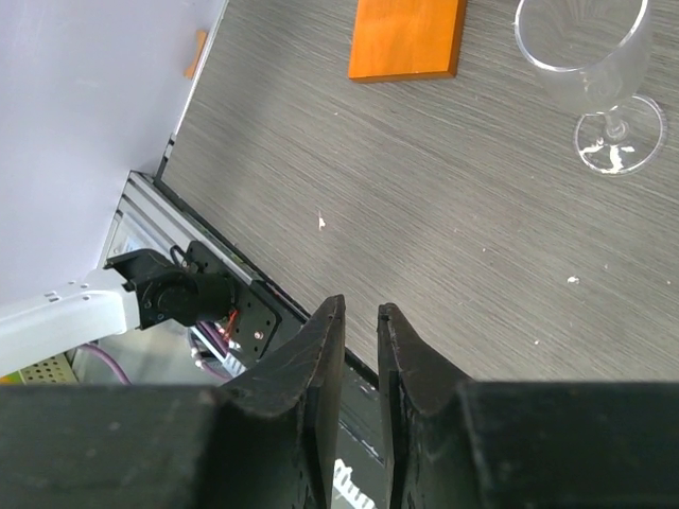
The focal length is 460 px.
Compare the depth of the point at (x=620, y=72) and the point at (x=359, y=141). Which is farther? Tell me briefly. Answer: Looks like the point at (x=359, y=141).
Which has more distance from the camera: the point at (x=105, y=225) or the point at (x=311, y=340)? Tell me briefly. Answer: Looks like the point at (x=105, y=225).
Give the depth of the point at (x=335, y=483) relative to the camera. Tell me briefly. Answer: Looks like 50.9 centimetres.
